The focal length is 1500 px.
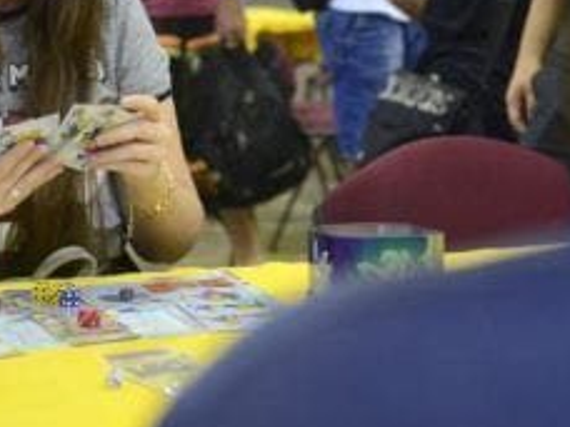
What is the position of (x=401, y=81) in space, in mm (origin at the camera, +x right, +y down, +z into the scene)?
(265, -302, 3399)

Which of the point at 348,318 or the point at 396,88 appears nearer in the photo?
the point at 348,318

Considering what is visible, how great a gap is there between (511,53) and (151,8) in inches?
36.8

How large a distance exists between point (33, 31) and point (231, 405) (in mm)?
1785

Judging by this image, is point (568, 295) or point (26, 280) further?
point (26, 280)

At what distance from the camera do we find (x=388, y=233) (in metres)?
1.66

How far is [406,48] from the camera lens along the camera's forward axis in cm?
415

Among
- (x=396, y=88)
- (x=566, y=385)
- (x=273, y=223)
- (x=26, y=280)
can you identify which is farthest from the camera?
(x=273, y=223)

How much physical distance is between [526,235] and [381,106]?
122cm

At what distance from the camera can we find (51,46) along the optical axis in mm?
2151

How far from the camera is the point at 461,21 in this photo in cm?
338

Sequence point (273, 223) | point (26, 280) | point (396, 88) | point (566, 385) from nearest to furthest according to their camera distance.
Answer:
point (566, 385) < point (26, 280) < point (396, 88) < point (273, 223)

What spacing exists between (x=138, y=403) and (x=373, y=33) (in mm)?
2730

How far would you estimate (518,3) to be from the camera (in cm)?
326

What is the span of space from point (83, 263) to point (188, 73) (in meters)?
1.79

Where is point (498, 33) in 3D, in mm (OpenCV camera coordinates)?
(472, -397, 3276)

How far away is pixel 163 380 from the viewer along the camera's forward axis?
1.50m

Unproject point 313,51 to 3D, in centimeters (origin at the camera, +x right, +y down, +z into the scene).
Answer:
(12, -68, 625)

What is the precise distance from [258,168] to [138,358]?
7.90ft

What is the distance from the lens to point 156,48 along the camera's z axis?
231 centimetres

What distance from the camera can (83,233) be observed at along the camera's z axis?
2147 mm

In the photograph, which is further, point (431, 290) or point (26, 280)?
point (26, 280)

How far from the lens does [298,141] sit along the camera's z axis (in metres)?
4.06
